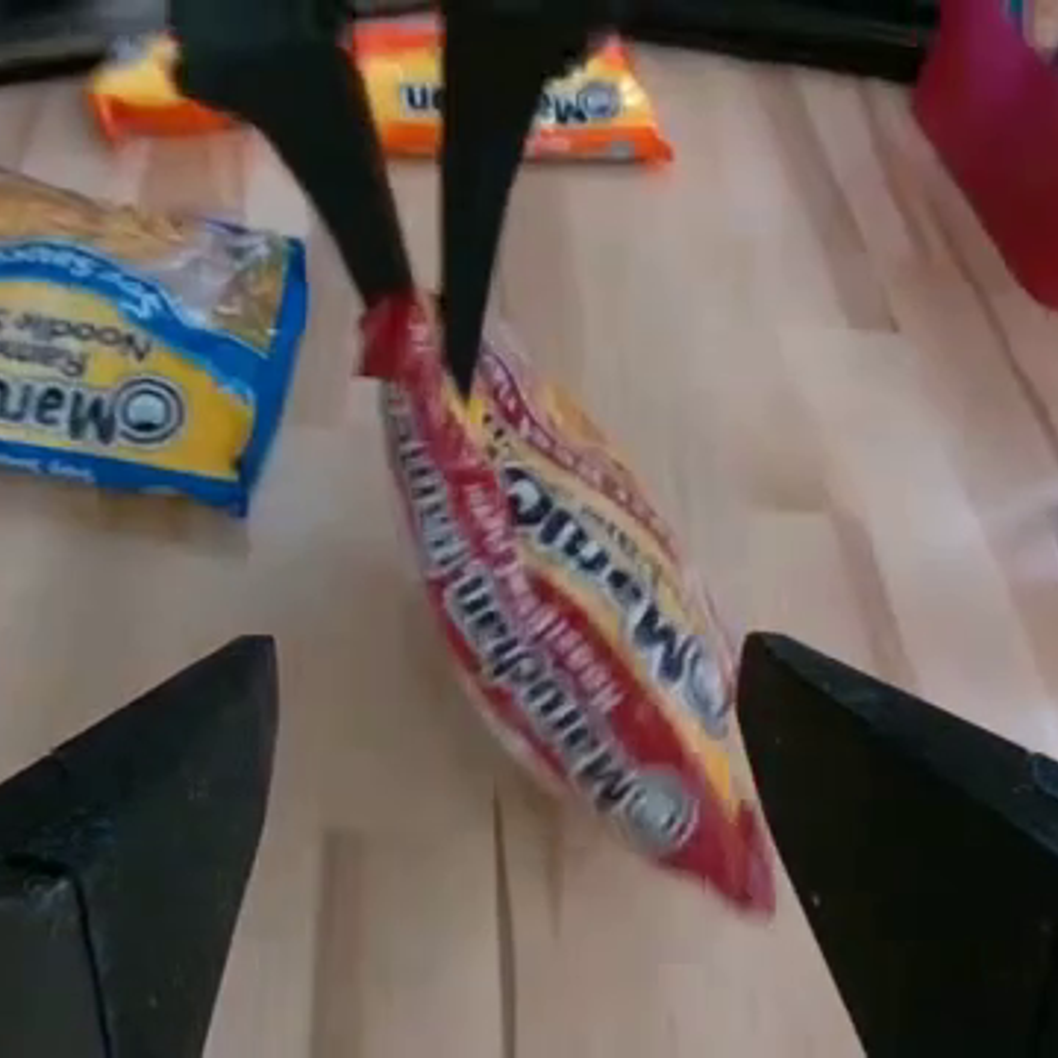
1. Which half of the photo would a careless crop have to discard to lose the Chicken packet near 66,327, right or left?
left
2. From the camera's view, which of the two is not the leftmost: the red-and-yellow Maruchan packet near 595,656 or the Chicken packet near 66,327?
the red-and-yellow Maruchan packet
